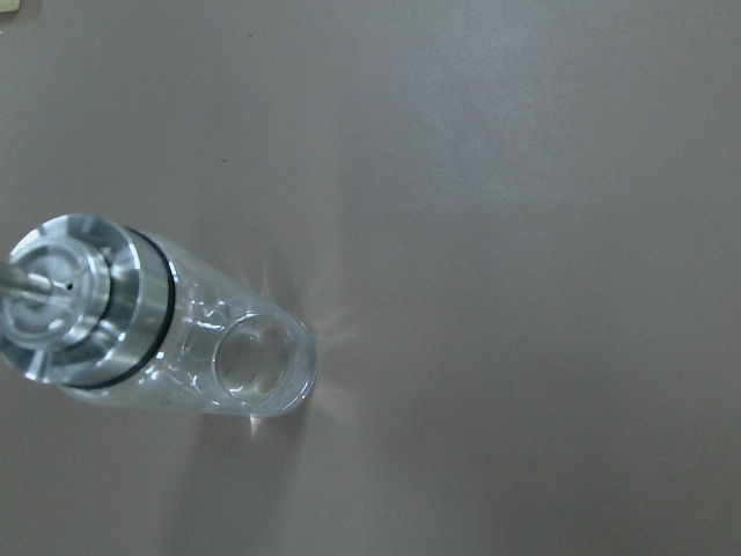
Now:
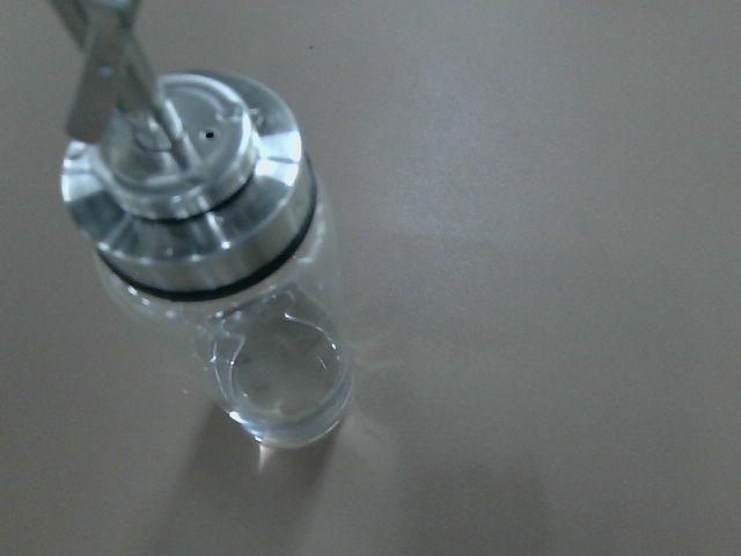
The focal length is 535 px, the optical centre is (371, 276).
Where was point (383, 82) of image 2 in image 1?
[320, 60]
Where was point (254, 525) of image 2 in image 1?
[253, 480]
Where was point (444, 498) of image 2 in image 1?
[399, 444]
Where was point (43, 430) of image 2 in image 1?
[88, 424]
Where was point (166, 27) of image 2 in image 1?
[118, 41]
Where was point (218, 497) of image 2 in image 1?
[223, 461]
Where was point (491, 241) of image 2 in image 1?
[430, 209]
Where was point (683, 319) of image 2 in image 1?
[613, 259]
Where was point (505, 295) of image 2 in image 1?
[444, 261]
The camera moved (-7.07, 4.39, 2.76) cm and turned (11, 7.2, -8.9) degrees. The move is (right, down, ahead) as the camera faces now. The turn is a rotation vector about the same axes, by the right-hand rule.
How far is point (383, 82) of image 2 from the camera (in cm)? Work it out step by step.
Match in image 1: (320, 60)
Lens distortion: small
With the camera's turn undone = (320, 60) rotated by (-11, -7.2, 8.9) degrees = (281, 159)
Parallax in x = 281 - 383 = -102 px
Pixels from centre = 281 - 371 = -90 px
Depth = (focal length * move right - pixels from centre * move ahead) / parallax = (535 * (-7.07) - (-90) * 2.76) / (-102) = (-3782.45 - (-248.4)) / (-102) = -3534.05 / (-102) = 34.6 cm
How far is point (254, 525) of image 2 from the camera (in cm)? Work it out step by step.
Match in image 1: (253, 480)
Lens distortion: small
With the camera's turn undone = (253, 480) rotated by (-11, -7.2, 8.9) degrees = (121, 590)
Parallax in x = 121 - 254 = -133 px
Pixels from centre = 121 - 371 = -250 px
Depth = (focal length * move right - pixels from centre * move ahead) / parallax = (535 * (-7.07) - (-250) * 2.76) / (-133) = (-3782.45 - (-690)) / (-133) = -3092.45 / (-133) = 23.3 cm
